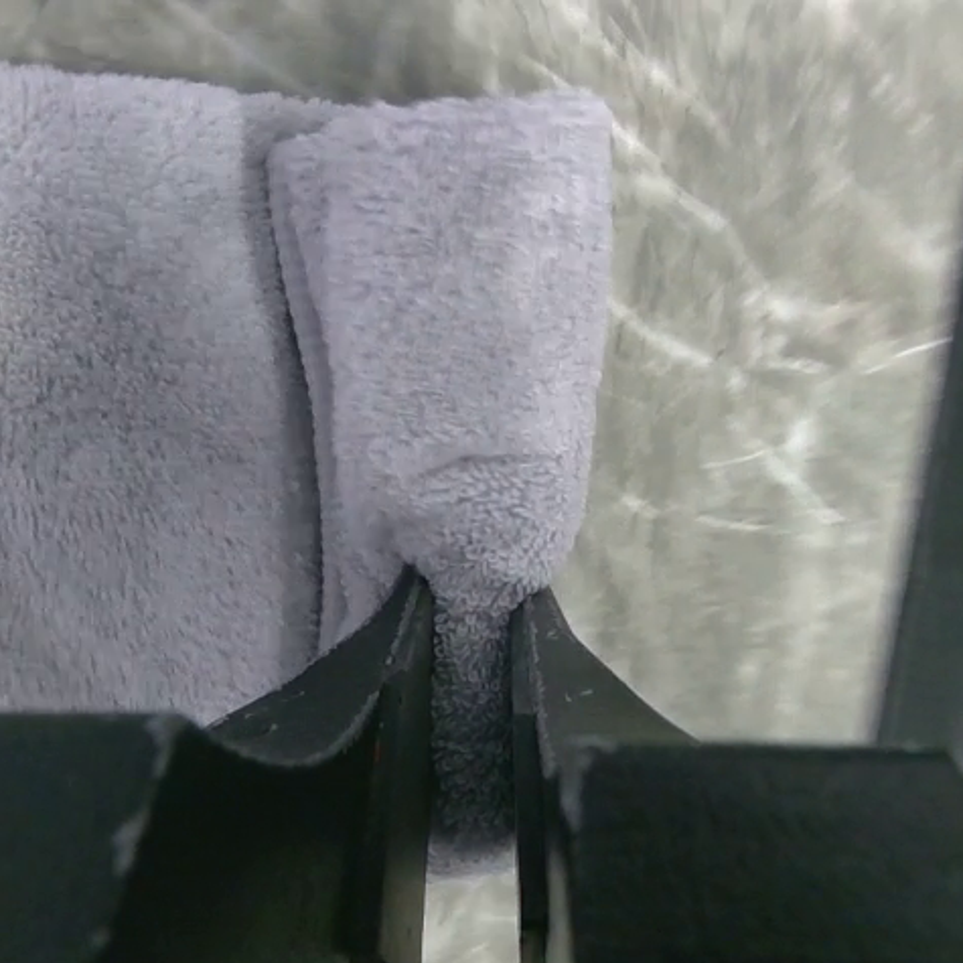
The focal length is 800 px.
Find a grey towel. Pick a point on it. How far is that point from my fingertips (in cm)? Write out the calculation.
Where the fingertips would meet: pixel (480, 586), depth ≈ 14.9 cm
Grey towel: pixel (445, 224), depth ≈ 12.6 cm
Forward = object depth - fingertip depth = 12.6 - 14.9 = -2.3 cm
Right of the fingertips ≈ -0.5 cm
Down from the fingertips ≈ -6.0 cm
Straight-line distance = √(forward² + right² + down²) = √((-2.3)² + (-0.5)² + (-6.0)²) = 6.4 cm
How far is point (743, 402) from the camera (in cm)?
19.1
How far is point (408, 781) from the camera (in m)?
0.09
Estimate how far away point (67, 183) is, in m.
0.11
